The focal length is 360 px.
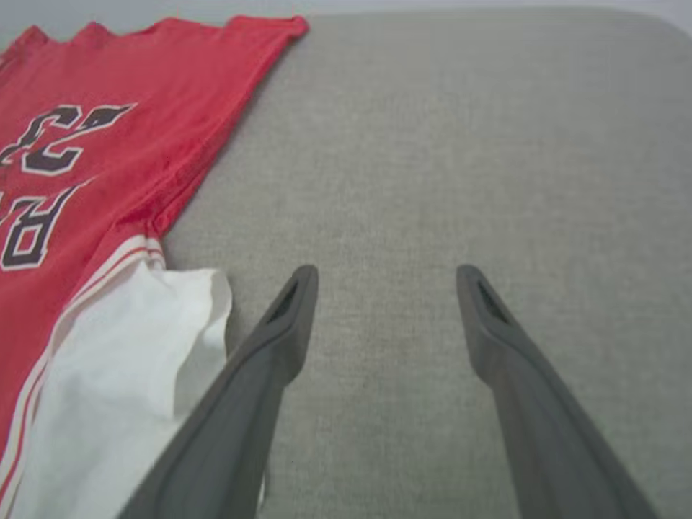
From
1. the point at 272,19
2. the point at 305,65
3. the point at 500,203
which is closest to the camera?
the point at 500,203

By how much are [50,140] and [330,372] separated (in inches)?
10.83

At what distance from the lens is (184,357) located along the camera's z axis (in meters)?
0.15

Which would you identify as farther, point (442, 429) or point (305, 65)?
point (305, 65)

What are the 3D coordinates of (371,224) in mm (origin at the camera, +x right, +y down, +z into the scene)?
(15, -20, 196)

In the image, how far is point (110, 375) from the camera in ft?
0.51

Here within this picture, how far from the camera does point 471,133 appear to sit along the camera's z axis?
222 millimetres

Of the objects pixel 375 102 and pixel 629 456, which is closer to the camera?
pixel 629 456

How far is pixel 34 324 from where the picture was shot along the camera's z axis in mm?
197

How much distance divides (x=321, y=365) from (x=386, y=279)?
2.07 inches

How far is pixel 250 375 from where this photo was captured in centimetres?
7.4

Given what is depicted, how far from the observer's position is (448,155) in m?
0.21

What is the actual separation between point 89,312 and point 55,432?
0.05 metres

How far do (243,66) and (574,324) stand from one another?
0.996 feet

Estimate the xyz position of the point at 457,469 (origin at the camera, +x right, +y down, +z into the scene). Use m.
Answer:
(0.045, 0.086, 0.139)

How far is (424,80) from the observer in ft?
0.84

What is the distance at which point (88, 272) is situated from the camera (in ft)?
0.63

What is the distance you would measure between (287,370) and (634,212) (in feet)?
0.67

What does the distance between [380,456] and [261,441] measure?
0.306 ft

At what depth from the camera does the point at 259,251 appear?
0.20 metres

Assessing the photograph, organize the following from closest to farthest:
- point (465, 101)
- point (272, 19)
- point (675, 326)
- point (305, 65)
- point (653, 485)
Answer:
point (653, 485), point (675, 326), point (465, 101), point (305, 65), point (272, 19)

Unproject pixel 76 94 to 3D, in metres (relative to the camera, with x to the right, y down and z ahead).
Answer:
(-0.225, -0.139, 0.307)

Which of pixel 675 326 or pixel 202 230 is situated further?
pixel 202 230
